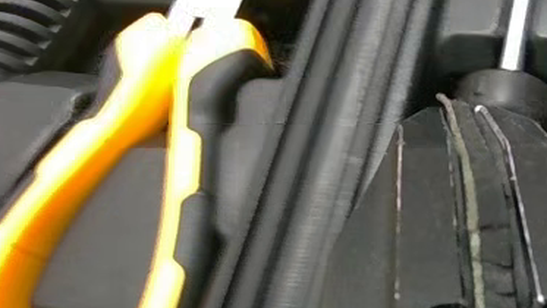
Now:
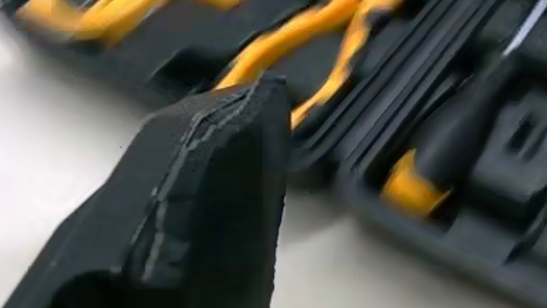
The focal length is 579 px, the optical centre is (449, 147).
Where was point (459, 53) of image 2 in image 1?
[413, 102]
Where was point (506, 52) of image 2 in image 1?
[508, 53]
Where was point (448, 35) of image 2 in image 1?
[374, 74]
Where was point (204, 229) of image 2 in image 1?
on the gripper
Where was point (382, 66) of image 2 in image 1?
[254, 210]
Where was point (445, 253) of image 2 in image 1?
out of view
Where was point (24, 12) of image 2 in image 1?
out of view
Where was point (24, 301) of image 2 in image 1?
on the gripper
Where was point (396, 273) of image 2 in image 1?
out of view
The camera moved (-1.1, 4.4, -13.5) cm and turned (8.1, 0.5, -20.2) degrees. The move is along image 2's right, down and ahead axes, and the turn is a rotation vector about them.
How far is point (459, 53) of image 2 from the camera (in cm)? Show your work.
Same point in image 1: (413, 102)
Lens distortion: small
With the camera's turn undone = (413, 102) rotated by (-8.1, -0.5, 20.2) degrees = (412, 172)
Disparity in y = 172 - 53 = 119 px
Pixels from centre = 172 - 147 = 25 px
Depth = (focal length * move down - pixels from centre * move ahead) / disparity = (579 * 4.4 - 25 * (-13.5)) / 119 = (2547.6 - (-337.5)) / 119 = 2885.1 / 119 = 24.2 cm
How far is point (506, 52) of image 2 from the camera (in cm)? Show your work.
Same point in image 1: (508, 53)
Lens distortion: small
With the camera's turn undone = (508, 53) rotated by (-8.1, -0.5, 20.2) degrees = (517, 159)
Disparity in y = 159 - 52 = 107 px
Pixels from centre = 159 - 147 = 12 px
Depth = (focal length * move down - pixels from centre * move ahead) / disparity = (579 * 4.4 - 12 * (-13.5)) / 107 = (2547.6 - (-162)) / 107 = 2709.6 / 107 = 25.3 cm
